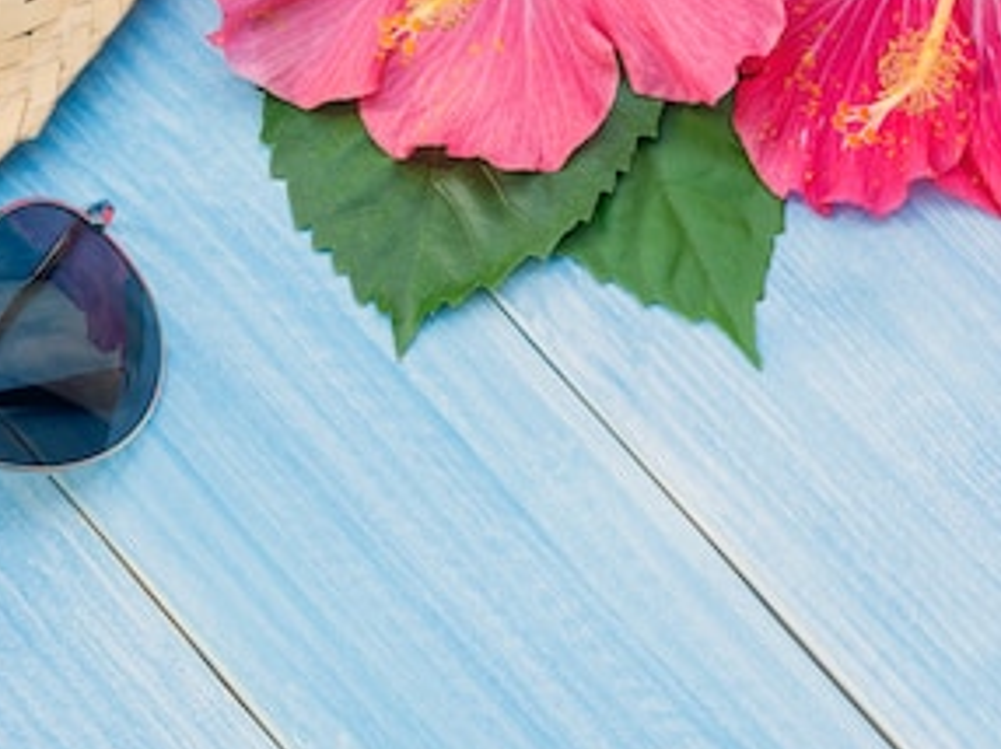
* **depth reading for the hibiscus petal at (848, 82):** 30.8 in
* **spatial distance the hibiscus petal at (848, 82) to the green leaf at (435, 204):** 3.2 in
